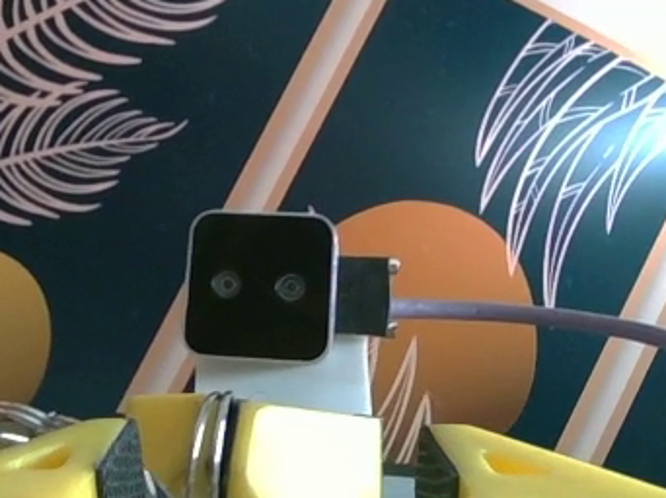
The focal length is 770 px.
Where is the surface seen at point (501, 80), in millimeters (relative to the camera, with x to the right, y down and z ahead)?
(146, -148, 677)

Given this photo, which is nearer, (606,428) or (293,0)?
(293,0)

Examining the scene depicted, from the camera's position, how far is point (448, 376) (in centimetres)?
68.5

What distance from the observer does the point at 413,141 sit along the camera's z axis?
672mm

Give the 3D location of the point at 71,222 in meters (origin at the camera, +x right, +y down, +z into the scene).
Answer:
(-0.225, -0.022, 0.647)

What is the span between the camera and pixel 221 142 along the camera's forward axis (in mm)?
656

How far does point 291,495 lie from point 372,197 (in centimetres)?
55.2

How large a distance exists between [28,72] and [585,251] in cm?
50.8

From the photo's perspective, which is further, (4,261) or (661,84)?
(661,84)

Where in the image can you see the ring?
[209,448]

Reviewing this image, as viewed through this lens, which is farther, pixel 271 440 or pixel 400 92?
pixel 400 92

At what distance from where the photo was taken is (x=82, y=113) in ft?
2.110

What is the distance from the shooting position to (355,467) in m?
0.140

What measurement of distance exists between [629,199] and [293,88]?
31.0cm

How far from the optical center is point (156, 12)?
2.115 feet

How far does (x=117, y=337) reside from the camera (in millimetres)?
655

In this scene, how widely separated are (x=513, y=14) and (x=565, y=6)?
0.048 meters

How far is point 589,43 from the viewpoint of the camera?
68.4 centimetres
